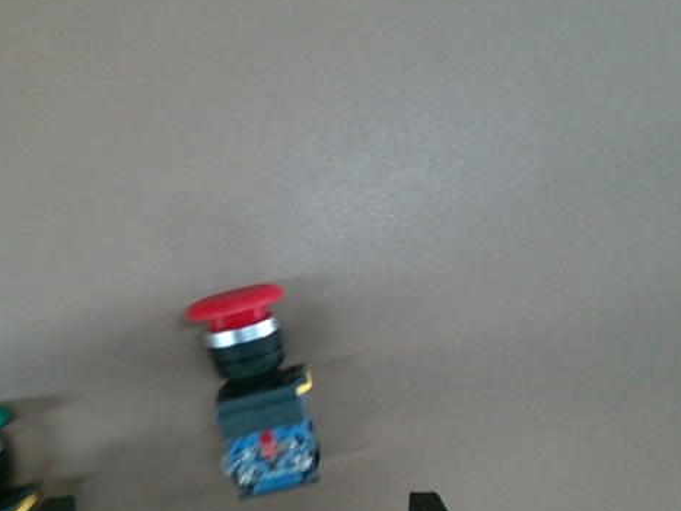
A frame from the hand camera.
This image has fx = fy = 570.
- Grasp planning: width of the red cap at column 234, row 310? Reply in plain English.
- The red cap at column 234, row 310 is approximately 0.015m in width.
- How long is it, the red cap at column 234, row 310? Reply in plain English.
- End to end, the red cap at column 234, row 310 spans about 0.036m.
